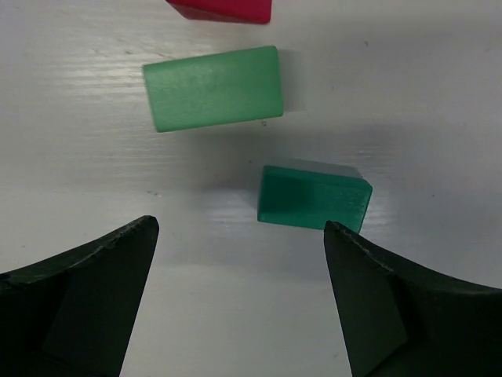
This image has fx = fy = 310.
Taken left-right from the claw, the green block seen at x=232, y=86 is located 0.2 centimetres to the left.
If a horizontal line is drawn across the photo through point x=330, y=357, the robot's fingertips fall above it.
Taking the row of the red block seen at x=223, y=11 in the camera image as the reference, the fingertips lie below it.
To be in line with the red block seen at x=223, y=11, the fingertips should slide 0.6 centimetres to the left.
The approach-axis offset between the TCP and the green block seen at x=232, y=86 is 3.8 centimetres.
